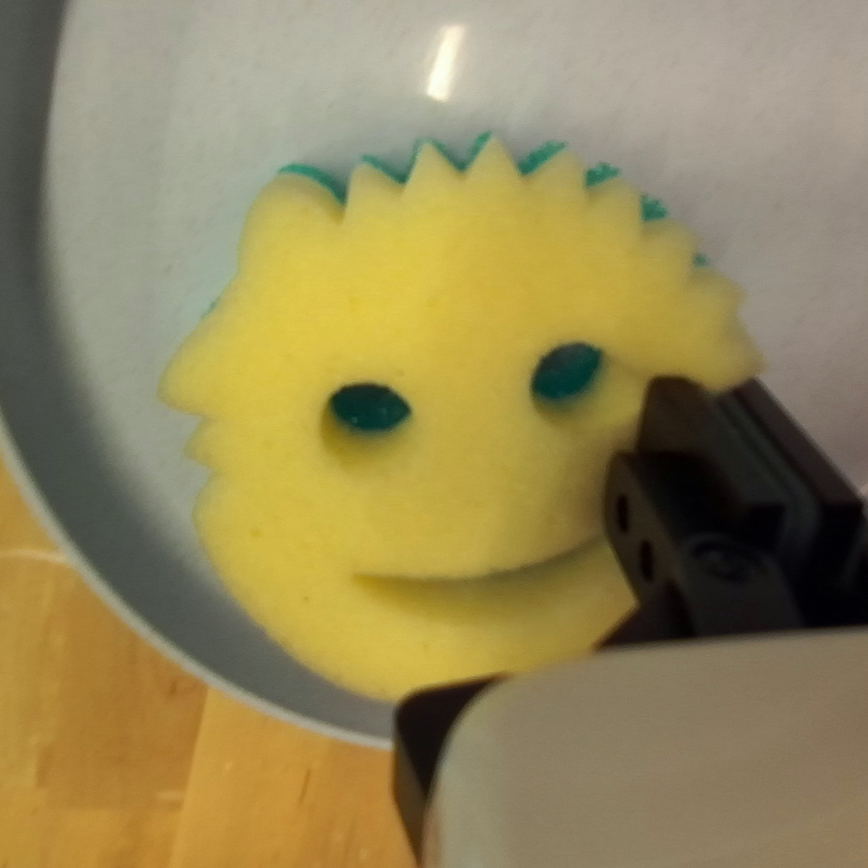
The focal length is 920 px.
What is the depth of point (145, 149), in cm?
16.7
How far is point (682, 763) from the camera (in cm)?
6.8
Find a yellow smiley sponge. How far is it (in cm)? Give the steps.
Pixel: (462, 303)
Endpoints: (304, 661), (574, 157)
Size in pixels = sqrt((574 - 304)**2 + (661 - 157)**2) = 572 px
True size ~ 9.7 cm
Distance = focal length * true size / size in pixels = 920 * 9.7 / 572 = 15.6 cm
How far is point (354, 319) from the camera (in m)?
0.14
